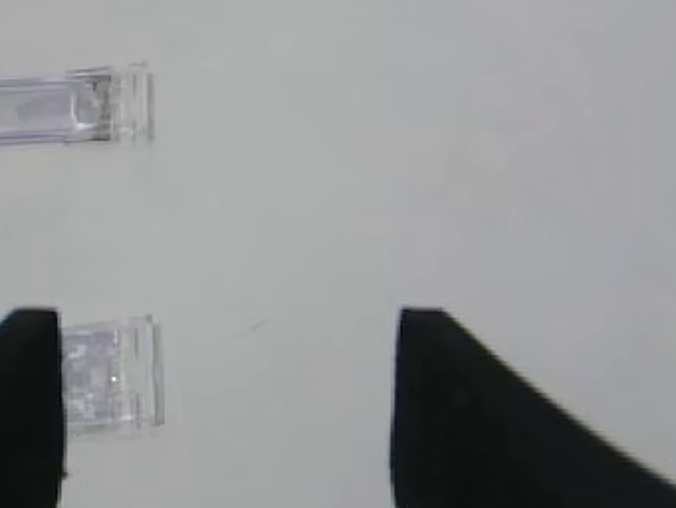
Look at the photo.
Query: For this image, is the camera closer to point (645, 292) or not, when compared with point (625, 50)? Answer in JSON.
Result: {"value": true}
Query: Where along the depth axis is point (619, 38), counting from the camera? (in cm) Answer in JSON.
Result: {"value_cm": 44.1}
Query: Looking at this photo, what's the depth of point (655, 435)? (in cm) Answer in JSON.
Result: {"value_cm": 33.5}
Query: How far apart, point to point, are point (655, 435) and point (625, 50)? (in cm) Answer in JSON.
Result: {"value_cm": 18.1}
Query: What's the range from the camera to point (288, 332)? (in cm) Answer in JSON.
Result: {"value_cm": 33.5}
